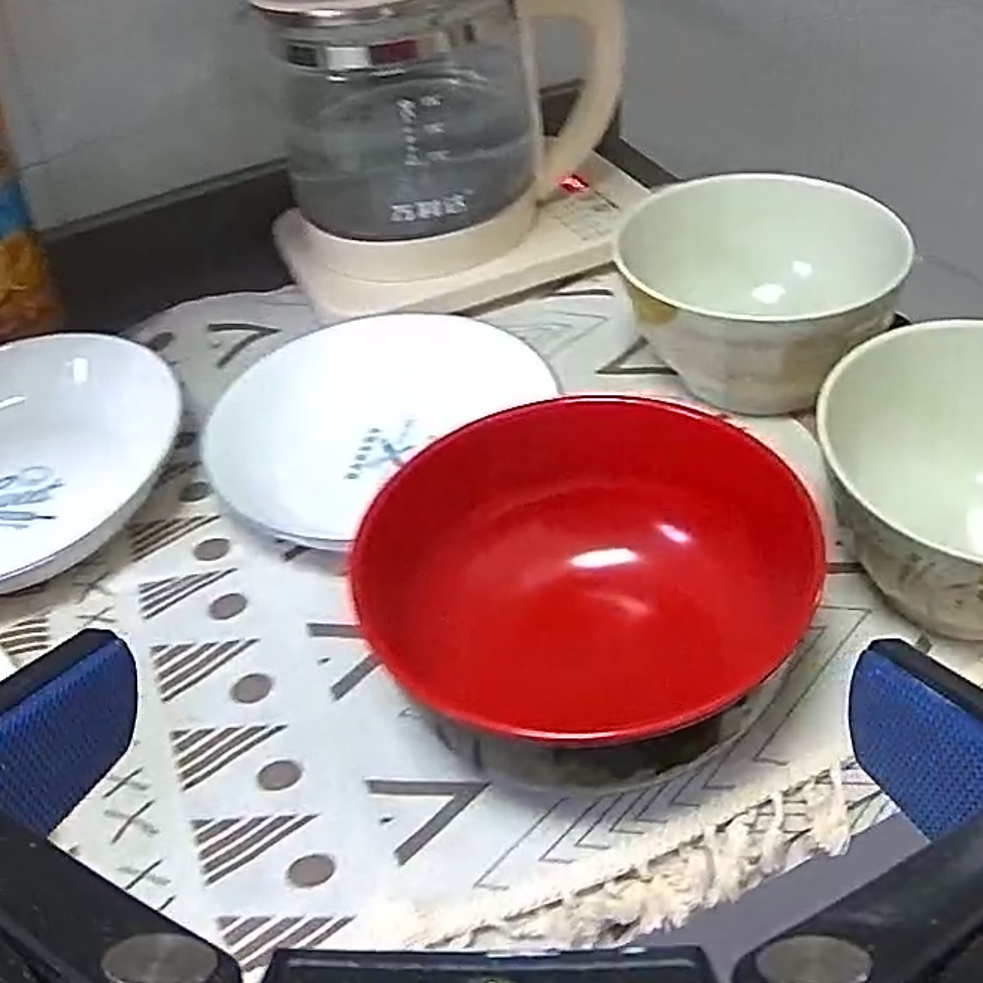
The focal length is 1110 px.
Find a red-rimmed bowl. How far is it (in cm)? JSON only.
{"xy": [572, 573], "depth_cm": 44.8}
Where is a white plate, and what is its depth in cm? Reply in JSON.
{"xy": [15, 458], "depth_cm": 57.9}
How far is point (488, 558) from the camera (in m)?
0.45
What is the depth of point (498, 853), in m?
0.37
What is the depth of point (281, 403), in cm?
57.0
